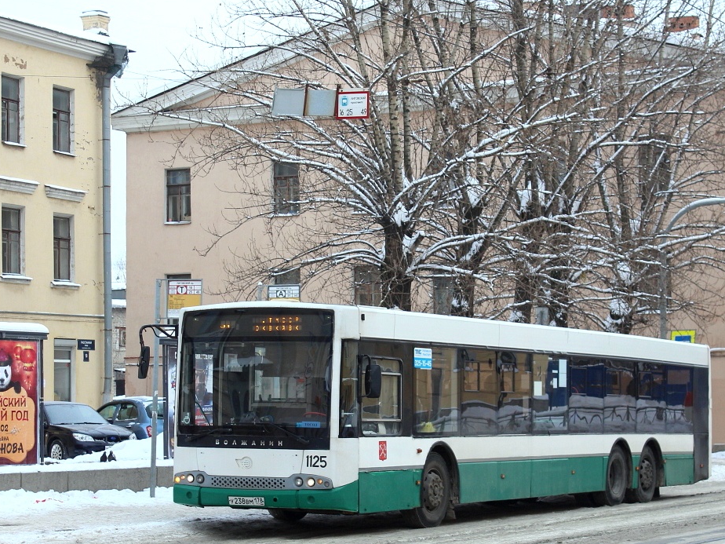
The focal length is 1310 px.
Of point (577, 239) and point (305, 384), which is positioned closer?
point (305, 384)

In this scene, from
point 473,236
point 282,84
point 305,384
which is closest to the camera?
point 305,384

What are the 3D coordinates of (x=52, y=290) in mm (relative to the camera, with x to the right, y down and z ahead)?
(-8556, 521, 36260)

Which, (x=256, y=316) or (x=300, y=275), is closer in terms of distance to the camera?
(x=256, y=316)

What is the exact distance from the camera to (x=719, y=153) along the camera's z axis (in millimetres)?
27529

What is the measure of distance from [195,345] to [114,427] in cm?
1293

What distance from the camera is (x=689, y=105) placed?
2944 cm

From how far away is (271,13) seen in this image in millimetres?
23912

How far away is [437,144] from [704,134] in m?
9.13

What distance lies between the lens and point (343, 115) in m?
21.7

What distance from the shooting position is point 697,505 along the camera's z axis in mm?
19788

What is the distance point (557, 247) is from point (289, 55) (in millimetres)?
8841

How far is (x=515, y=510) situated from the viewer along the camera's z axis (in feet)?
63.9

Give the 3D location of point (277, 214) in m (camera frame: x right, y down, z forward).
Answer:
(-1.70, -1.15, 26.21)

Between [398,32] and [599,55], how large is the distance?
4.12 meters

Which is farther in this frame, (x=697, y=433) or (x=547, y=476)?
(x=697, y=433)

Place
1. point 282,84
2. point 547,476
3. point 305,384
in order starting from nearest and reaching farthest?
1. point 305,384
2. point 547,476
3. point 282,84

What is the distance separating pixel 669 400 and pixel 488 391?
19.8ft

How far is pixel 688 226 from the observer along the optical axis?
28685 millimetres

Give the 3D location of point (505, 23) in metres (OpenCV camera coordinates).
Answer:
(2.87, -4.98, 26.23)

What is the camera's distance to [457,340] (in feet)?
54.0

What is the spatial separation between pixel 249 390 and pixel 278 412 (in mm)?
435

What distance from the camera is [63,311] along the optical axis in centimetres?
3663
